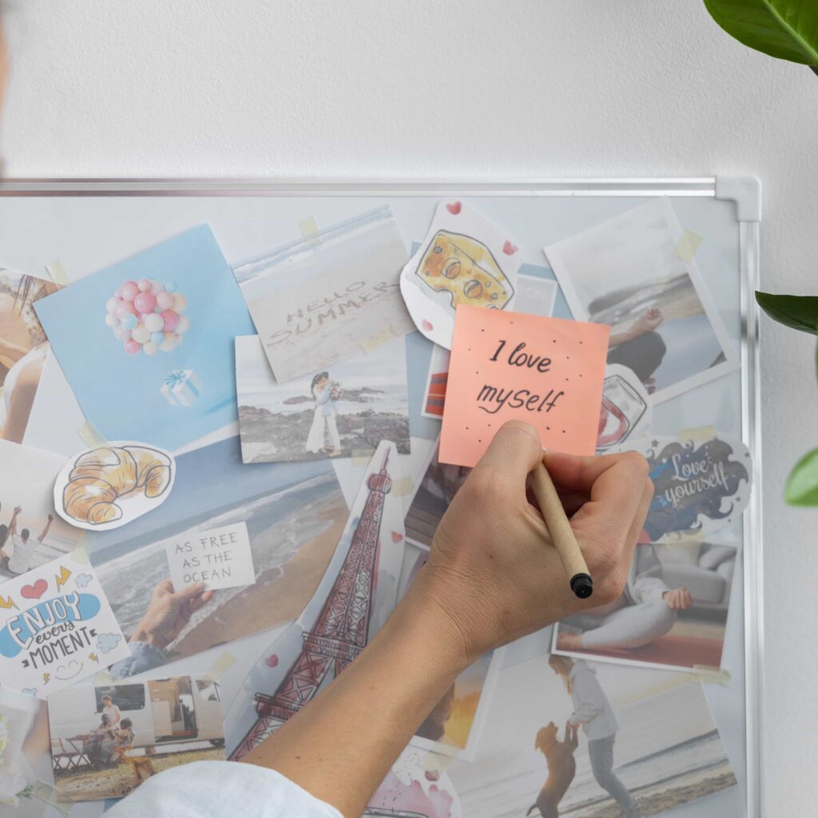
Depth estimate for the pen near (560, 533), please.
Around 48.3 centimeters
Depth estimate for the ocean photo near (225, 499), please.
Around 56.4 centimeters
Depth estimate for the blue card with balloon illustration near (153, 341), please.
Around 56.6 centimeters
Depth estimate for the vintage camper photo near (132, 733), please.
Around 56.2 centimeters
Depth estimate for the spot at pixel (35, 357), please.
Around 56.7 centimeters
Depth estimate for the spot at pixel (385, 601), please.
Around 56.0 centimeters
